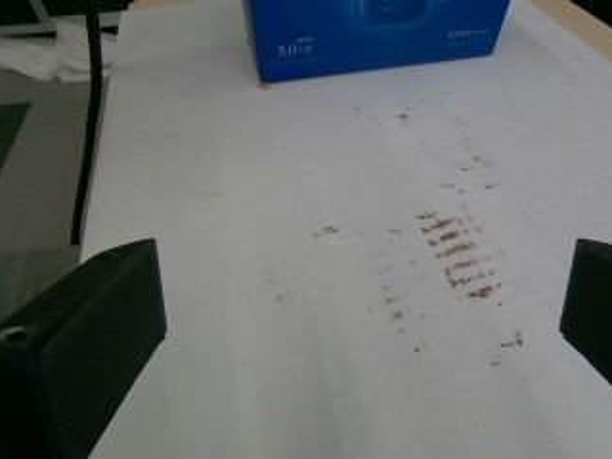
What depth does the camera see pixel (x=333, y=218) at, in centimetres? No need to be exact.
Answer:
29
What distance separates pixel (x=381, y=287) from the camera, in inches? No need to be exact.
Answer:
10
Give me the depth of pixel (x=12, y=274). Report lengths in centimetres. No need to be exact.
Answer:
47
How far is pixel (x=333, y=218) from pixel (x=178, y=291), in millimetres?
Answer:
111
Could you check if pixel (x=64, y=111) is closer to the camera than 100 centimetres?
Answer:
No
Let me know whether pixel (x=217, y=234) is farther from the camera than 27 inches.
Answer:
No
